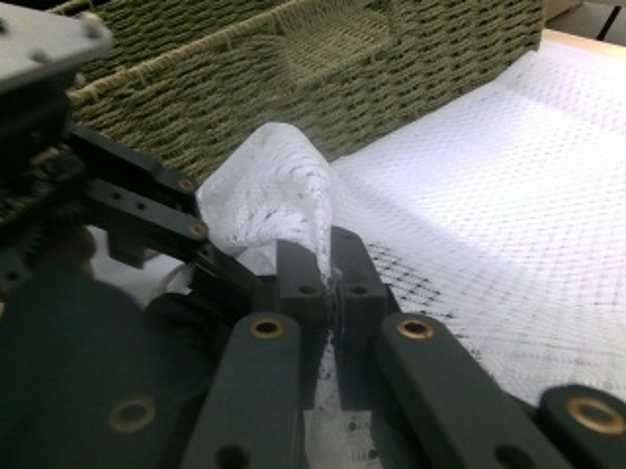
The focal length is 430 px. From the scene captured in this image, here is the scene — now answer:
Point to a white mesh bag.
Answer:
(274, 184)

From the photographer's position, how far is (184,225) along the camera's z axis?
160mm

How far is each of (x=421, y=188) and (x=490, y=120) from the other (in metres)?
0.090

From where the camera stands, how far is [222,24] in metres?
0.481

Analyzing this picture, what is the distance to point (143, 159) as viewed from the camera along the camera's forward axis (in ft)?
0.559

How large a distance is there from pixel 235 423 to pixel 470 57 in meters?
0.364

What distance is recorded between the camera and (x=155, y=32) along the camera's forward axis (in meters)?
0.450

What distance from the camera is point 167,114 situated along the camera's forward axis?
9.82 inches

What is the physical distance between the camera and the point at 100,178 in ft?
0.553

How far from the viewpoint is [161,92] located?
0.241 meters

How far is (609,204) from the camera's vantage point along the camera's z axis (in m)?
0.258

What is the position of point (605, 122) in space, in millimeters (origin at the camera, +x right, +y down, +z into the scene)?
(198, -77, 306)

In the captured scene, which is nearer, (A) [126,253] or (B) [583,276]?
(A) [126,253]

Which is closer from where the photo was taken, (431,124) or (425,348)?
(425,348)

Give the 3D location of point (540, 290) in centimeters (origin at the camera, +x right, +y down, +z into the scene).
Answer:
(11.6, 2.8, 22.7)

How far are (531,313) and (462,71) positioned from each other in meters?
0.216

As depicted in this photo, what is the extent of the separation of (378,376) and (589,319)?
0.179 m

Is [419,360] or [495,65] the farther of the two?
[495,65]
